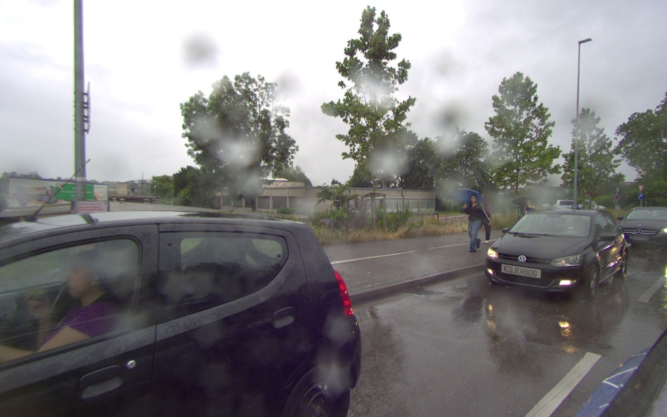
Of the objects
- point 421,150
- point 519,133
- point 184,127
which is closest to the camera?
point 519,133

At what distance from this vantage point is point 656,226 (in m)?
12.3

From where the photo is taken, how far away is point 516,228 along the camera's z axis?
7.15 metres

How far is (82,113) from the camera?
6.72m

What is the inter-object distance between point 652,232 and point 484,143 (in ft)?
193

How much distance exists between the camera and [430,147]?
2750 inches

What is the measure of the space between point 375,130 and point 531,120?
14272mm

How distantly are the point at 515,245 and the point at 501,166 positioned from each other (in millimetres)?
16253

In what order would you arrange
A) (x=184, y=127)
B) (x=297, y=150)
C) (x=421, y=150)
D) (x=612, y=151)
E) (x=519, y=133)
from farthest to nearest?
(x=421, y=150) > (x=297, y=150) > (x=184, y=127) > (x=612, y=151) > (x=519, y=133)

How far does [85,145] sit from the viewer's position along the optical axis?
6761 millimetres

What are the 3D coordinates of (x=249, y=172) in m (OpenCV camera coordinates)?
(-8.02, -3.28, 33.68)

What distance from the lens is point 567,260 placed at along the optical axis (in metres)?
5.55

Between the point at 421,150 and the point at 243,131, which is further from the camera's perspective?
the point at 421,150

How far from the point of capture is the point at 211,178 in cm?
3471

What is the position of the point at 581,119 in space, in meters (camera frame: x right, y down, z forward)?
(20.11, -7.00, 28.90)

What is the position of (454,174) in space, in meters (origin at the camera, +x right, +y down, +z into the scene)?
(21.18, -5.85, 62.45)

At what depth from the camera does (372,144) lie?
1272 cm

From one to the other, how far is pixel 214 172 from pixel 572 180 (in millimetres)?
30964

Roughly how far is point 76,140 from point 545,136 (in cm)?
2277

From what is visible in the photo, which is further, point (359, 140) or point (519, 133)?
point (519, 133)

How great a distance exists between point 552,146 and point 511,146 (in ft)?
8.47

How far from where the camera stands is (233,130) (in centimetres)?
3367
